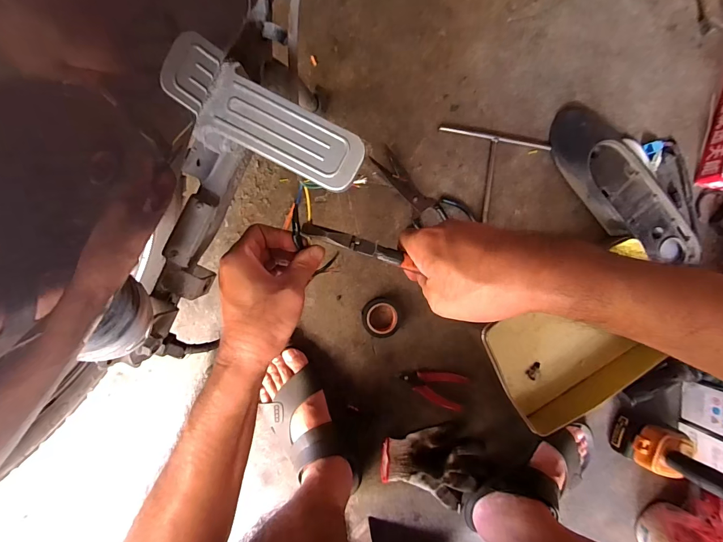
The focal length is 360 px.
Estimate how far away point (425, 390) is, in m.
0.572
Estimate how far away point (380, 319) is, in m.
0.556
